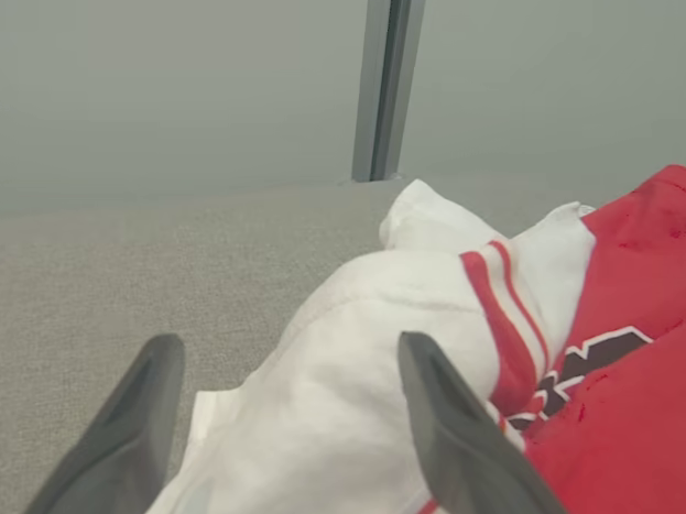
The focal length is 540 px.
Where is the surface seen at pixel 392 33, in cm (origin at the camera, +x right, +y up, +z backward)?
(5.9, 26.7, -68.0)

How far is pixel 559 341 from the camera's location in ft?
0.643

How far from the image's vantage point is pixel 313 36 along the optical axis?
630mm

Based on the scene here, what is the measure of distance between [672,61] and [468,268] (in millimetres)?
838

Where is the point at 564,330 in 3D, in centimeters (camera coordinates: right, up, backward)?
(8.1, -2.7, -20.2)

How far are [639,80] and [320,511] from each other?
0.873m

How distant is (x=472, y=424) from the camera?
8.1 cm

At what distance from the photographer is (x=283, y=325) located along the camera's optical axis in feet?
0.793

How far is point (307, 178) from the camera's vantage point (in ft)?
2.344

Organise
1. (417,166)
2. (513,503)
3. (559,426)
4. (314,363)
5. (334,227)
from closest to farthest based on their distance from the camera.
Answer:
(513,503) < (314,363) < (559,426) < (334,227) < (417,166)

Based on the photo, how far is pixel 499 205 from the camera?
390 millimetres

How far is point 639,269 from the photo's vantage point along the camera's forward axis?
0.977ft

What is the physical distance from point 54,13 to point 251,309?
442 mm

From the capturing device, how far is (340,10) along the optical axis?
628 mm

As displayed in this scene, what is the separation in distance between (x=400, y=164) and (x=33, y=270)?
56.0 cm

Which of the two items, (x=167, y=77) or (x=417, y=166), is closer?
(x=167, y=77)

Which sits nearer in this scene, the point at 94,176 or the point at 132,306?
the point at 132,306

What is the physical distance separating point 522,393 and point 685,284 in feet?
0.545

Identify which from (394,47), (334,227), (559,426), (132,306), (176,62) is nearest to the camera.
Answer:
(559,426)

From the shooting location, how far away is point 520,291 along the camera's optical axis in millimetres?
181

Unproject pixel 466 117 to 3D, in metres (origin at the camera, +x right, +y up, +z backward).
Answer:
(0.165, 0.186, -0.760)

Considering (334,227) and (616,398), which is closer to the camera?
(616,398)

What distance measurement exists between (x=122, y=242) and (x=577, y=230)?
241mm
